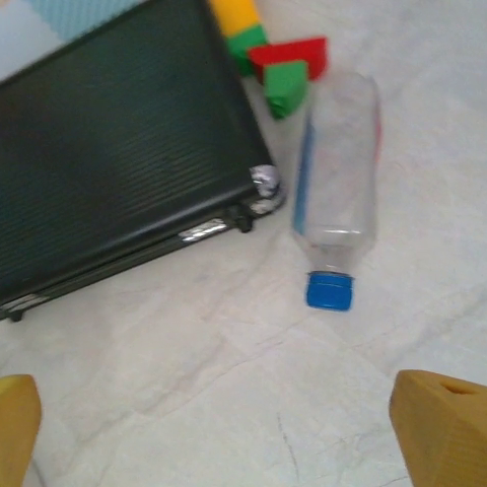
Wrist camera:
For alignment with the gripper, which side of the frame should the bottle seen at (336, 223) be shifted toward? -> Left.
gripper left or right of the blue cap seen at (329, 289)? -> Left.
